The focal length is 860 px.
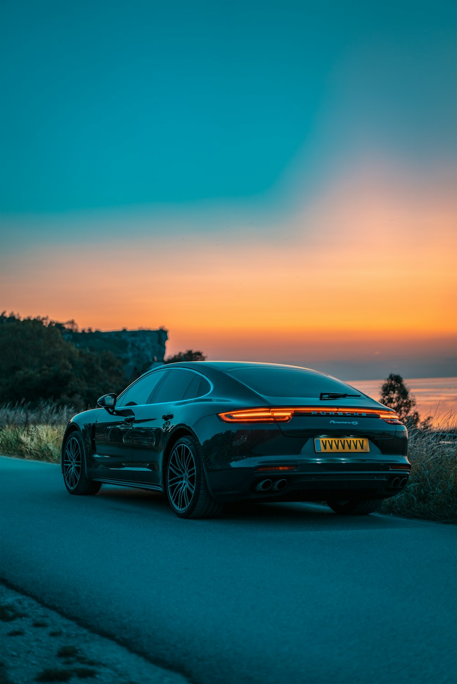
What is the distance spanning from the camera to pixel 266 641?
13.8 ft

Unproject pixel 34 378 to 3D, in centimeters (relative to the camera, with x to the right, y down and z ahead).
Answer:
(-1102, 208, 4888)

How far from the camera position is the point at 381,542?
6.88 meters

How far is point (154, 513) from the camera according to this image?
886cm

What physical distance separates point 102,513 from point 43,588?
3442 millimetres

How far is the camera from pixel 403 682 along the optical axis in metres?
3.64

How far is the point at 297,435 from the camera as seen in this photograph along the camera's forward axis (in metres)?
7.71

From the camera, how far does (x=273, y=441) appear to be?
25.2 ft

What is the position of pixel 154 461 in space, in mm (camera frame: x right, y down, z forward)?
(-762, 1237, 8867)

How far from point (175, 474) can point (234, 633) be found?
4173 mm

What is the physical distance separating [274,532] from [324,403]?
1.32 metres

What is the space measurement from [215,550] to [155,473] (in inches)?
93.1

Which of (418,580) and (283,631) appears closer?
(283,631)

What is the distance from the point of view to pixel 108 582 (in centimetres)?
552

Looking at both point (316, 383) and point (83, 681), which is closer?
point (83, 681)

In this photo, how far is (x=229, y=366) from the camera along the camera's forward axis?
8.91 metres

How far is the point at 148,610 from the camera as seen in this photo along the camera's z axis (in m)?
4.81

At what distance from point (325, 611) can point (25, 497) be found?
6408mm

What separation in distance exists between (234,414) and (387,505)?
7.87 feet

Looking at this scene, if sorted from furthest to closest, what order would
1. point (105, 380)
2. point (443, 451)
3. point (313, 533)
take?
point (105, 380) > point (443, 451) > point (313, 533)

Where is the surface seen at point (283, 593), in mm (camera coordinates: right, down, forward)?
(329, 1517, 5172)

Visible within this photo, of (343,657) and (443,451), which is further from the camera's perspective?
(443,451)

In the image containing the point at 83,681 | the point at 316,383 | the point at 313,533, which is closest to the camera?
the point at 83,681
